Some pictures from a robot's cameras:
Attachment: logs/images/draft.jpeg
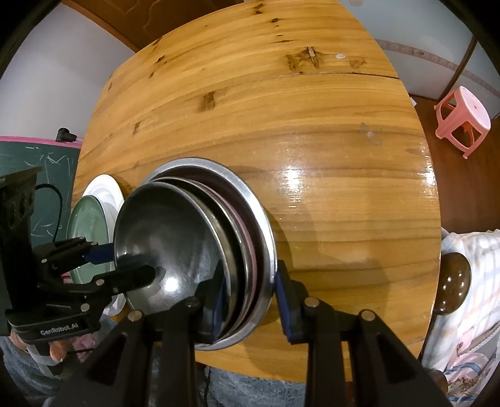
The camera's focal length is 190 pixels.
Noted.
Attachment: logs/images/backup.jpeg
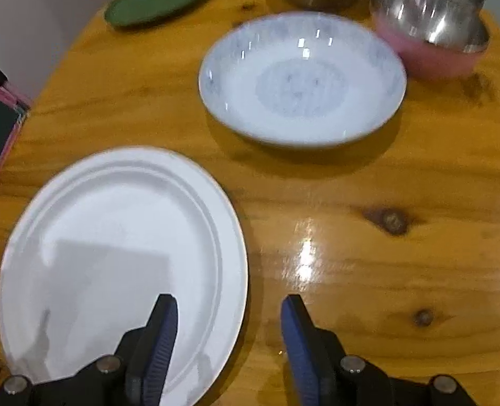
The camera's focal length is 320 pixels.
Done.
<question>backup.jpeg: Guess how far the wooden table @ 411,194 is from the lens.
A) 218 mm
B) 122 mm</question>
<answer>A) 218 mm</answer>
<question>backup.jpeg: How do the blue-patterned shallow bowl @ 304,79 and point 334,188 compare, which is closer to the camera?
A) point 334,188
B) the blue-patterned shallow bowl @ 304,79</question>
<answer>A) point 334,188</answer>
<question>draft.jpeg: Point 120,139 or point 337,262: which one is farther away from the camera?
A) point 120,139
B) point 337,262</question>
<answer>A) point 120,139</answer>
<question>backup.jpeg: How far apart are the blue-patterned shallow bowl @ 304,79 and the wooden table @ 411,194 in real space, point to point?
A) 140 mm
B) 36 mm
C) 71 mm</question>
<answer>A) 140 mm</answer>
